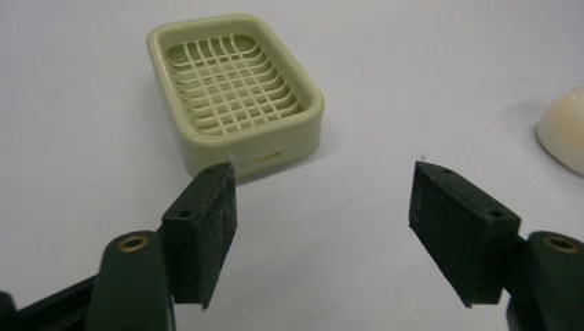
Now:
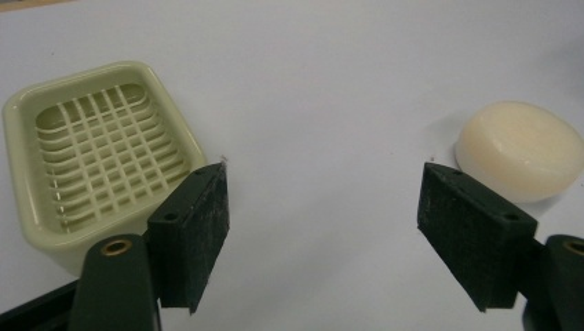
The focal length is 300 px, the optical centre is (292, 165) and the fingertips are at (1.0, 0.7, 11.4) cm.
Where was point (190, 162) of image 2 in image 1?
[308, 101]
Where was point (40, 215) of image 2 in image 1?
[188, 119]
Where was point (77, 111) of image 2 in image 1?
[198, 52]
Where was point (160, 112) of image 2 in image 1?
[272, 60]
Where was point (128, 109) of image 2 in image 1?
[241, 56]
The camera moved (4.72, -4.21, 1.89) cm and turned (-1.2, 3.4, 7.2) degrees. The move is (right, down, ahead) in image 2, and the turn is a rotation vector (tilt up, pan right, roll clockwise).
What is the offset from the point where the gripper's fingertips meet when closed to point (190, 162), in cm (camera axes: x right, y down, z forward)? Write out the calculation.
Same point in image 1: (308, 101)
Lens distortion: small
Corrected for the turn = (308, 101) rotated by (1.2, -3.4, -7.2) degrees = (282, 94)
Disparity in x = 282 - 190 = 92 px
Pixels from centre = 282 - 292 = -10 px
Depth = (focal length * move right - pixels from centre * move ahead) / disparity = (300 * 4.72 - (-10) * 1.89) / 92 = (1416 - (-18.9)) / 92 = 1434.9 / 92 = 15.6 cm
Right of the camera = (x - centre x) * depth / focal length = (190 - 292) * 15.6 / 300 = -5.3 cm
Down from the camera = (y - centre y) * depth / focal length = (162 - 165) * 15.6 / 300 = -0.2 cm
Offset = (right, down, depth) - fingertips = (-5.3, -0.2, 15.6) - (1.0, 0.7, 11.4) = (-6.3, -0.9, 4.2) cm
If I closed now, would that point be between the fingertips? no
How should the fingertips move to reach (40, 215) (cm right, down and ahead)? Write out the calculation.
Same point in image 1: (188, 119)
Lens distortion: small
Corrected for the turn = (188, 119) rotated by (1.2, -3.4, -7.2) degrees = (162, 126)
Disparity in x = 162 - 40 = 122 px
Pixels from centre = 162 - 292 = -130 px
Depth = (focal length * move right - pixels from centre * move ahead) / disparity = (300 * 4.72 - (-130) * 1.89) / 122 = (1416 - (-245.7)) / 122 = 1661.7 / 122 = 13.6 cm
Right of the camera = (x - centre x) * depth / focal length = (40 - 292) * 13.6 / 300 = -11.4 cm
Down from the camera = (y - centre y) * depth / focal length = (215 - 165) * 13.6 / 300 = 2.3 cm
Offset = (right, down, depth) - fingertips = (-11.4, 2.3, 13.6) - (1.0, 0.7, 11.4) = (-12.4, 1.6, 2.2) cm
If I closed now, would that point be between the fingertips? no
